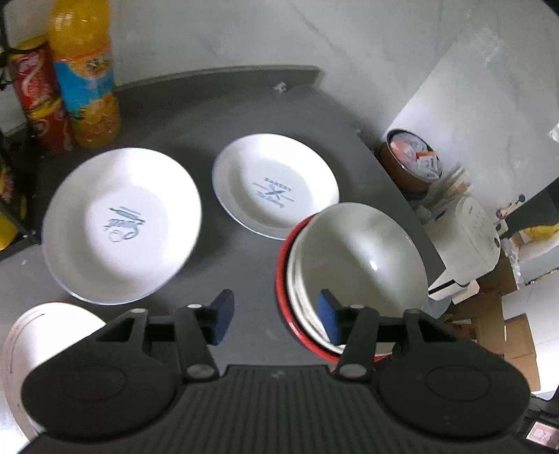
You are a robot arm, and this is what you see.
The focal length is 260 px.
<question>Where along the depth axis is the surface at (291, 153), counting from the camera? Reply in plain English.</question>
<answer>It's 38.9 cm away.</answer>
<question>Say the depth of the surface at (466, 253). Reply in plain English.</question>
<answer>About 51.1 cm from the camera.</answer>
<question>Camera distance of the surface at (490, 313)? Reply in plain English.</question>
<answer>Maybe 68.2 cm.</answer>
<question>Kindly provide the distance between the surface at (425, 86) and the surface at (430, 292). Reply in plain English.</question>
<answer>Somewhere around 74.9 cm.</answer>
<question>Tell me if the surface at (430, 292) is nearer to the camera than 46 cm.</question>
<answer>No.</answer>
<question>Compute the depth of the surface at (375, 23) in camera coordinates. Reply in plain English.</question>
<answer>Approximately 43.5 cm.</answer>
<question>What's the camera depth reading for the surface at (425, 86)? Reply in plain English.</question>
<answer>That's 76.1 cm.</answer>
